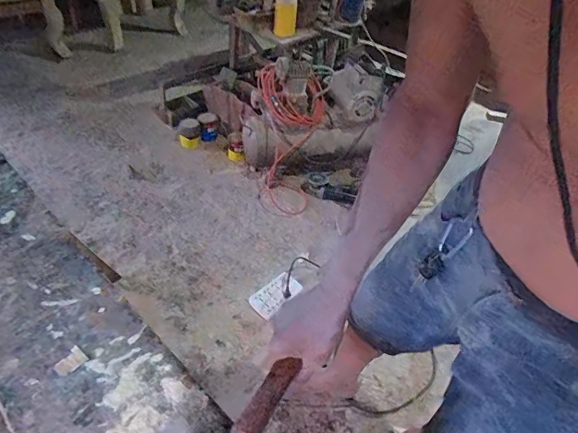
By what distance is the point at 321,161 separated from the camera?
1973 mm

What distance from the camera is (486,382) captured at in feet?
1.81

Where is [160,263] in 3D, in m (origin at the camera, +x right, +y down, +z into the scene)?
(-0.496, 0.181, 1.572)

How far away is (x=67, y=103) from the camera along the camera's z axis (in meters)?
2.34

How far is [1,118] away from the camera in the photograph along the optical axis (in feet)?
6.65

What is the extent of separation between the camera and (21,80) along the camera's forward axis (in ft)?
7.81

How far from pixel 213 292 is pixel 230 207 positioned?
1.549 feet

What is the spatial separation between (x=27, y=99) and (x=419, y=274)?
242.4 cm

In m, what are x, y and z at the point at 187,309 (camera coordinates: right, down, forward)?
(-0.357, 0.326, 1.434)

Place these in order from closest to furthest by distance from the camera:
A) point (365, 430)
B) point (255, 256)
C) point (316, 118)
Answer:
1. point (365, 430)
2. point (255, 256)
3. point (316, 118)

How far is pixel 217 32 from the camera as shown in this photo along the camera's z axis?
101.03 inches

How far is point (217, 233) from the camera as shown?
5.689 ft

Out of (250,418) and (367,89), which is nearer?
(250,418)

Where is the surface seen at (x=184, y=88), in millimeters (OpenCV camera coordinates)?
(-602, -740, 2356)

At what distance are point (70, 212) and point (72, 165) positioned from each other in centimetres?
36.9

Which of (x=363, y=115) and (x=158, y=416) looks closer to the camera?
(x=158, y=416)

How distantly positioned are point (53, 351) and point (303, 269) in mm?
1063

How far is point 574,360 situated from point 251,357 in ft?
3.44

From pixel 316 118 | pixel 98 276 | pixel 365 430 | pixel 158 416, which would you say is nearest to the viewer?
pixel 158 416

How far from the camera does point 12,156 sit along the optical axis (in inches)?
78.00

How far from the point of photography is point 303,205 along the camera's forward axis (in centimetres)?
187.5

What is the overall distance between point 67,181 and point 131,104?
0.74 m

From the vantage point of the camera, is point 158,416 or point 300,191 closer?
point 158,416
